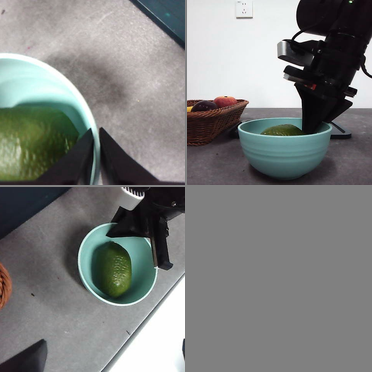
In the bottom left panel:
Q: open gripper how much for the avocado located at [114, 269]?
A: The avocado located at [114, 269] is approximately 5 cm in width.
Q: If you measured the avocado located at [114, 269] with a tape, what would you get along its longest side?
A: At full length, the avocado located at [114, 269] measures close to 9 cm.
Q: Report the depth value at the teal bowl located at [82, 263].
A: The distance from the camera to the teal bowl located at [82, 263] is 32 cm.
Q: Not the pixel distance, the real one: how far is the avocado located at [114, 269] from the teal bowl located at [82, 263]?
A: Measured in 3D, the distance from the avocado located at [114, 269] to the teal bowl located at [82, 263] is 5 cm.
